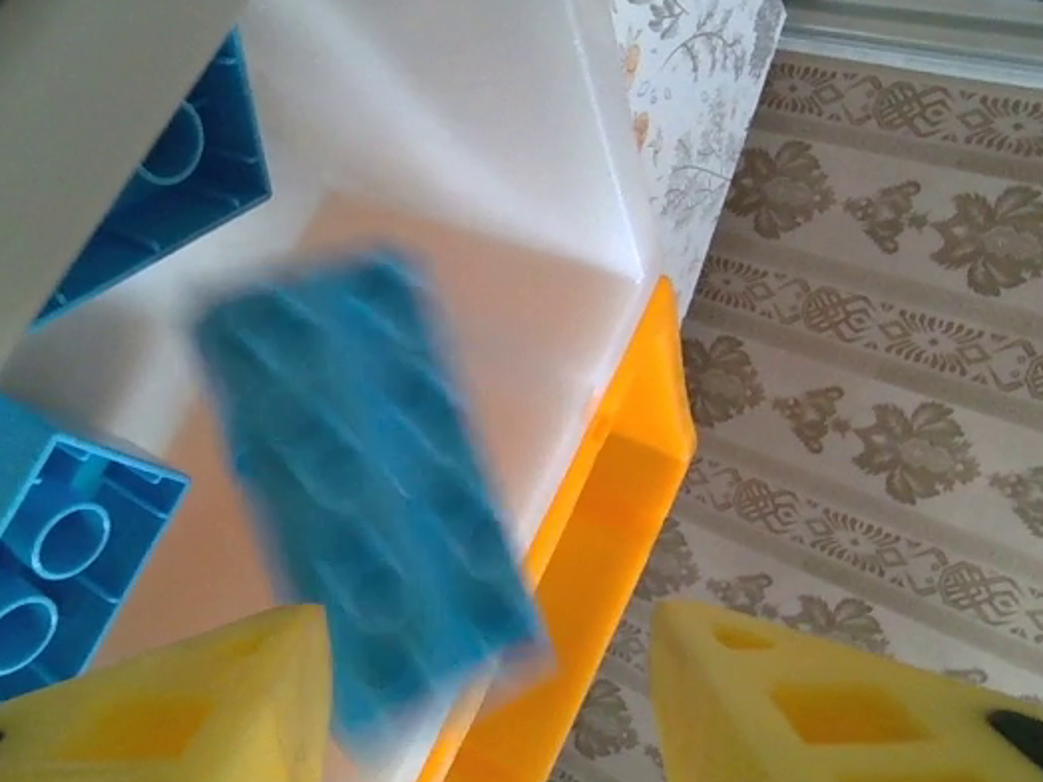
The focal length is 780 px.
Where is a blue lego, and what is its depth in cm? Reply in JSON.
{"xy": [357, 464], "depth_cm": 10.8}
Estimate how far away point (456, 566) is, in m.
0.109
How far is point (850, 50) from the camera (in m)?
0.496
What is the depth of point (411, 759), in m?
0.127
